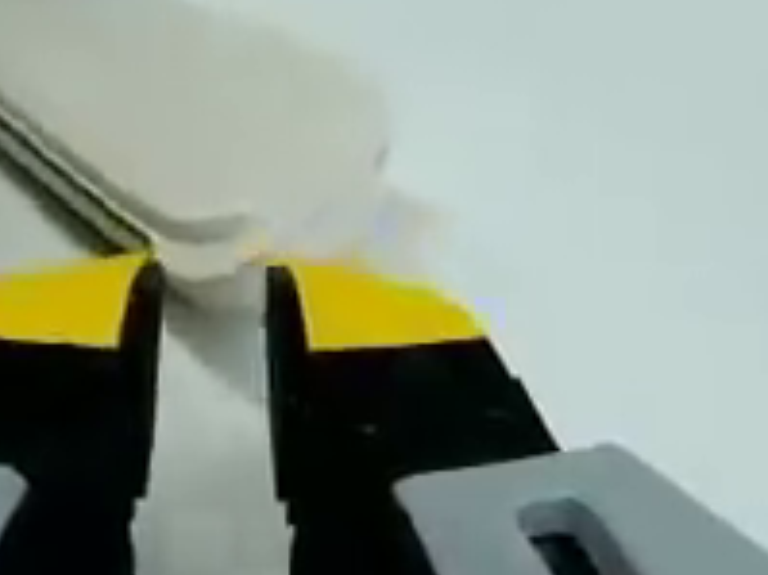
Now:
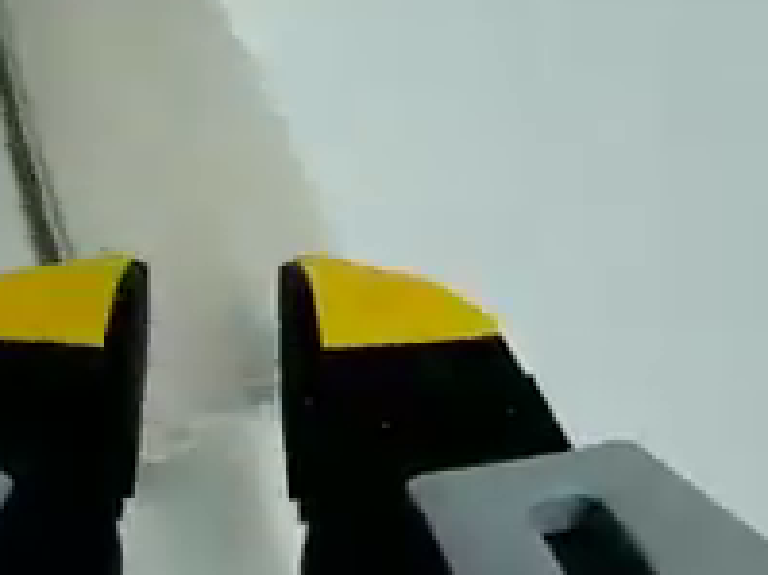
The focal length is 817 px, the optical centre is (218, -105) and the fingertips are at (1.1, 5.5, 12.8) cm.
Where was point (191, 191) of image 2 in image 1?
[210, 103]
